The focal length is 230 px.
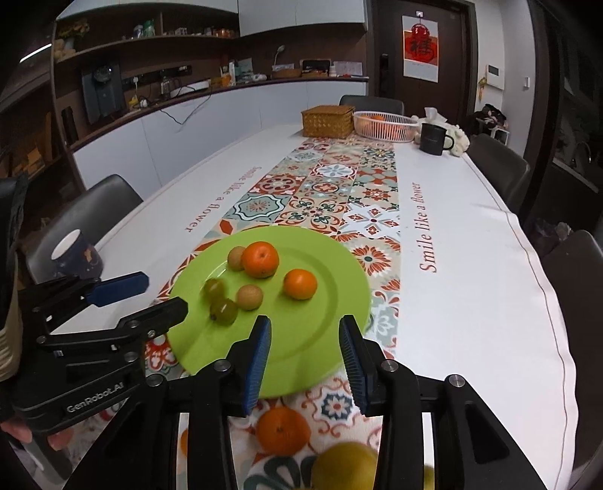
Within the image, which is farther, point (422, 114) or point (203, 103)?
point (422, 114)

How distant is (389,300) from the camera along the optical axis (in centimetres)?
24.3

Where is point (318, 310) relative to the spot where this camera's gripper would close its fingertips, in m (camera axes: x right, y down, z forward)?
(0.012, 0.015, 0.102)

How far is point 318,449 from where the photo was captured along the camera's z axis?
0.139m

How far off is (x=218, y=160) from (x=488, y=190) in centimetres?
78.8

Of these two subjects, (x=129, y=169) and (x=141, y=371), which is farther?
(x=129, y=169)

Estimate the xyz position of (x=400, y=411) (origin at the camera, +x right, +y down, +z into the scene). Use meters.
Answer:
(0.028, 0.046, 0.054)

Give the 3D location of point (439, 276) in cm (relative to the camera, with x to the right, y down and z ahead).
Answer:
(17.1, 2.2, 26.1)

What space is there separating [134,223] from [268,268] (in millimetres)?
383

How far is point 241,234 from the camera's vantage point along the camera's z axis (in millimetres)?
307

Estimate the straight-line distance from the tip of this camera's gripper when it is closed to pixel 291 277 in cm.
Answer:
10.6

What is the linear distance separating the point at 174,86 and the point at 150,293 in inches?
64.67

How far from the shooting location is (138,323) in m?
0.103

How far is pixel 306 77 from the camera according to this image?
4.803 feet

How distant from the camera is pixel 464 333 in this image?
0.659 feet

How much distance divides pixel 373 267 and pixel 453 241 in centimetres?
15.5

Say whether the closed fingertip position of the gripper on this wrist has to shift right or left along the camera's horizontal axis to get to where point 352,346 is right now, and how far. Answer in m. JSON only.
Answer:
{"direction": "right", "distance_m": 0.019}

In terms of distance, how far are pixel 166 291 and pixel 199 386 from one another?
253 mm

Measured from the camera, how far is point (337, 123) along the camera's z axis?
68.6 cm

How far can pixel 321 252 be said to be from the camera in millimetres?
280

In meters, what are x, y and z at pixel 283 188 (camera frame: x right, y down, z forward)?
(-0.044, -0.141, 0.448)

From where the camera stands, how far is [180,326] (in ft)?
0.685

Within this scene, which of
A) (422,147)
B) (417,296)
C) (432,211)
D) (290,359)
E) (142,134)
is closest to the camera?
(290,359)

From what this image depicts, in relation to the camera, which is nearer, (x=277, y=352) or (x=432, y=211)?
(x=277, y=352)

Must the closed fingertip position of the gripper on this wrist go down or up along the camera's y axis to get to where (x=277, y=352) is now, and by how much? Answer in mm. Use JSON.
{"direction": "down", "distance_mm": 49}

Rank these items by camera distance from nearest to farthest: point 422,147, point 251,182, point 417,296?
point 417,296, point 251,182, point 422,147
